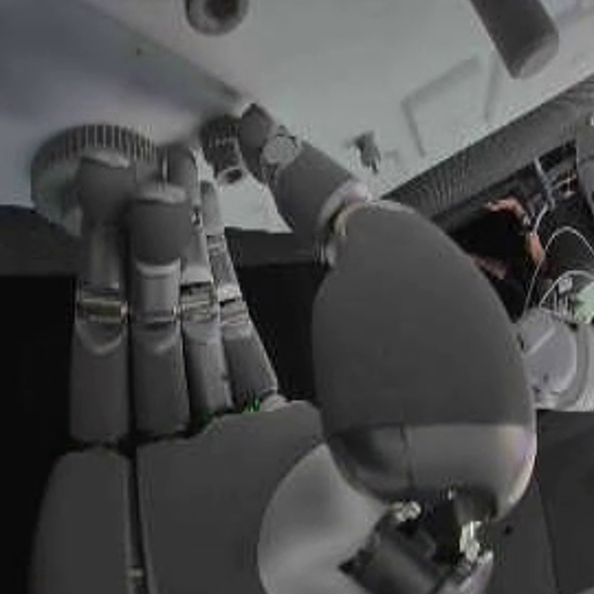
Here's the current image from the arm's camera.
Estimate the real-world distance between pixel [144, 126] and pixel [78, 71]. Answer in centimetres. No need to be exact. Looks like 4 cm.
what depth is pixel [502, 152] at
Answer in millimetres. Around 372 mm.
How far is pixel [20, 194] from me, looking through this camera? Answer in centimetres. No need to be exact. Its depth is about 10 cm.
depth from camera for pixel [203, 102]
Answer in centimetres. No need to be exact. It's roughly 10 cm from the lens.
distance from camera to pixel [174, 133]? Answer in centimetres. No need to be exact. Estimated at 11 cm.
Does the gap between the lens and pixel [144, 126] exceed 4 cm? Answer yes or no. Yes
